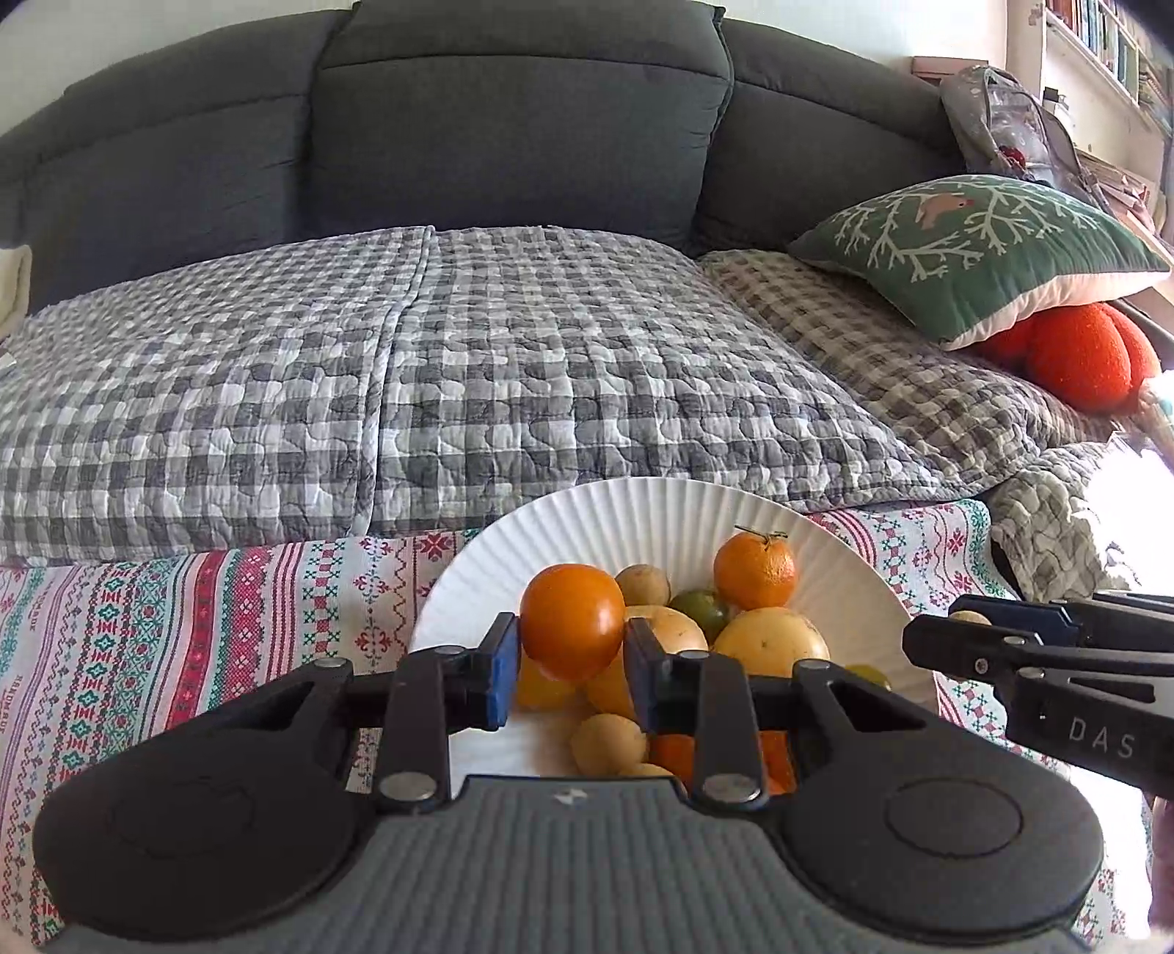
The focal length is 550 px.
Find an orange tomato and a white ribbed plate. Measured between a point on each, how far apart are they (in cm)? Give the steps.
Orange tomato: at (572, 607), depth ≈ 14.5 cm
White ribbed plate: at (670, 525), depth ≈ 26.4 cm
Gap across the image ≈ 5.1 cm
Depth gap = 26.4 - 14.5 = 11.9 cm
Total distance = sqrt(gap across the image^2 + depth gap^2) = sqrt(5.1^2 + 11.9^2) = 12.9 cm
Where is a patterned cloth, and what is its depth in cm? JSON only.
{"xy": [111, 654], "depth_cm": 20.3}
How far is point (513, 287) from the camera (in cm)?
46.8
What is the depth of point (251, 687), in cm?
20.6
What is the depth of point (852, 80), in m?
0.594
